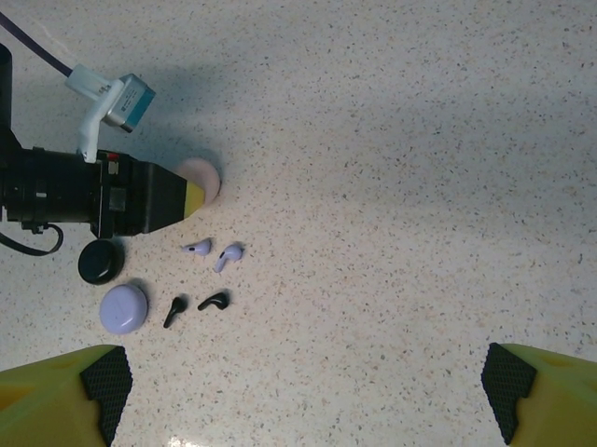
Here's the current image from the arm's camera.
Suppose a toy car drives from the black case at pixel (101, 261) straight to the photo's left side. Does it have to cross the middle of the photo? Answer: no
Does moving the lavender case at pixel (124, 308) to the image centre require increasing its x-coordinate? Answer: yes
